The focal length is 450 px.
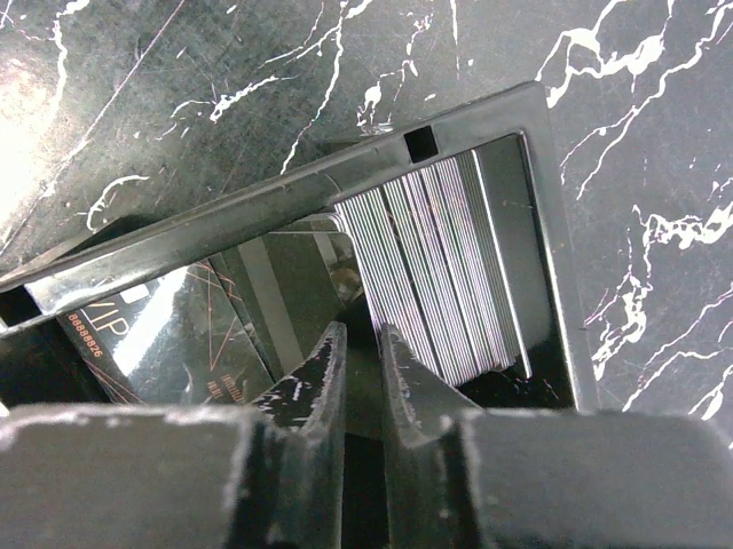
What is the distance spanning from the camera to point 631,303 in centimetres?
24.2

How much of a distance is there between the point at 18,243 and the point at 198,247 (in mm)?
97

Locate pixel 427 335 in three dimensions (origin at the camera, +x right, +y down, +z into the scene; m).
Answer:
(0.019, 0.019, 0.151)

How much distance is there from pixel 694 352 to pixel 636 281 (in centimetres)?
7.5

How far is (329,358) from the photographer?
111 mm

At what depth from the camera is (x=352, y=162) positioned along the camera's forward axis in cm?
10.3

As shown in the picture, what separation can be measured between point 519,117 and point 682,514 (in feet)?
0.349

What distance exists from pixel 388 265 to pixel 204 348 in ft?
0.269

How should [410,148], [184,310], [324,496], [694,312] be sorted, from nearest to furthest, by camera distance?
[324,496], [410,148], [184,310], [694,312]

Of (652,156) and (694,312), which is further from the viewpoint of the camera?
(694,312)

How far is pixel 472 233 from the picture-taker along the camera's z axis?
0.475 feet

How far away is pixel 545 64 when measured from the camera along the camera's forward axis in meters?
0.189

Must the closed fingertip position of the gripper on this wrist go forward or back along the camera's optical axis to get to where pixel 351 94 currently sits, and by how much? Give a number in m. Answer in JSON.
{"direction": "forward", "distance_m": 0.020}

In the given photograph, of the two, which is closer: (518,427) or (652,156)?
(518,427)

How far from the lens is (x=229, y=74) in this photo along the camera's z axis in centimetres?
15.6

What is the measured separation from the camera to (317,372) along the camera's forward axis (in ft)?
0.333

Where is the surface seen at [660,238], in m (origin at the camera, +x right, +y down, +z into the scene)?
(0.153, -0.022, 0.235)

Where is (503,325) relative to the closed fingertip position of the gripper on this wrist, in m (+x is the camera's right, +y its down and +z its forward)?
(0.049, -0.003, 0.010)

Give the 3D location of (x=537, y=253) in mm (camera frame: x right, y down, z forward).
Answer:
(51, -8, 136)

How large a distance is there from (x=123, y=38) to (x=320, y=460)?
151 mm

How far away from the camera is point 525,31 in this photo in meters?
0.182

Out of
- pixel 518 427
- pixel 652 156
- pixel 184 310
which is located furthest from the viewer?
pixel 652 156

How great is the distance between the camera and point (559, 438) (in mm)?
33

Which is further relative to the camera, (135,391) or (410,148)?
(135,391)

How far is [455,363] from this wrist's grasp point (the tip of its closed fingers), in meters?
0.034

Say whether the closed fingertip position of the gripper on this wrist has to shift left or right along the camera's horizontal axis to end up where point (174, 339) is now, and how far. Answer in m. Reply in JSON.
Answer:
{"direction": "left", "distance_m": 0.071}

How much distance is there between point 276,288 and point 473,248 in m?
0.069
